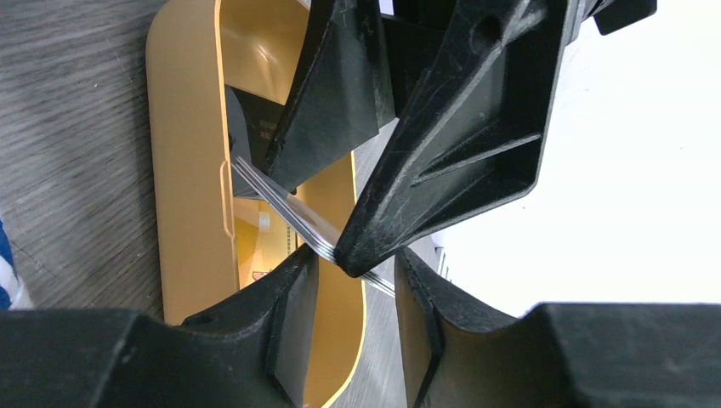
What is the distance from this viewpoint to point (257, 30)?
18.7cm

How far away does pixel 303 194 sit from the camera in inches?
8.86

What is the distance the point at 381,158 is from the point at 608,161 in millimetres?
439

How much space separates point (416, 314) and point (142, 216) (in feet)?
0.36

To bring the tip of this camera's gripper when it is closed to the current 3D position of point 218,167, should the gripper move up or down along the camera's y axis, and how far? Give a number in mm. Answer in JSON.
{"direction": "up", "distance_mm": 31}

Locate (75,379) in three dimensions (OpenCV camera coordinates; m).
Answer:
(-0.024, 0.014, 0.030)

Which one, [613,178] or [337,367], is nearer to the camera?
[337,367]

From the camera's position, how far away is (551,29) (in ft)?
0.34

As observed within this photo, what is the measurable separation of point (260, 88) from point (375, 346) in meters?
0.24

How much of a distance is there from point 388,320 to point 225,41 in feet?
0.93

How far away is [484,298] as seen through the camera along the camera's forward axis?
648 millimetres

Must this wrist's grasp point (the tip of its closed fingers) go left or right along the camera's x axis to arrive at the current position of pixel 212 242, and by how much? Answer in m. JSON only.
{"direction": "left", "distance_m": 0.047}

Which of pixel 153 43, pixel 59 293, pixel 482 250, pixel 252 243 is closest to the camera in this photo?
pixel 59 293

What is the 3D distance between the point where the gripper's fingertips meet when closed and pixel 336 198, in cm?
7.0

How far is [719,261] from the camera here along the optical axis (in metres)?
0.47

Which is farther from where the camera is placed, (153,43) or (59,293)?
(153,43)

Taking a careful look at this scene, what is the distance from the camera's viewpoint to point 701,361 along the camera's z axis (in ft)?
0.10

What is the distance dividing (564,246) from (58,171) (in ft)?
1.89

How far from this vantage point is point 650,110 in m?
0.39

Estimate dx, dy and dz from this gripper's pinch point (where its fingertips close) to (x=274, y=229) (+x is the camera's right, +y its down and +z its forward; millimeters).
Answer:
(-43, -5, 43)

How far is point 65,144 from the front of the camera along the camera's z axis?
11.6 cm

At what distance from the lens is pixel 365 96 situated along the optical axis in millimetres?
166

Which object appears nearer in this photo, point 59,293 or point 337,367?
point 59,293

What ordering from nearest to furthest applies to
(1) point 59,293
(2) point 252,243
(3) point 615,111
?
(1) point 59,293 < (2) point 252,243 < (3) point 615,111

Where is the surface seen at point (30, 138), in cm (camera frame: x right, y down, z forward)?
(-9.8, -2.0, 10.8)

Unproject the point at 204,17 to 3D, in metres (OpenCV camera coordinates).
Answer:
(-0.053, -0.064, 0.124)

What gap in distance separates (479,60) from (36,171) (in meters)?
0.13
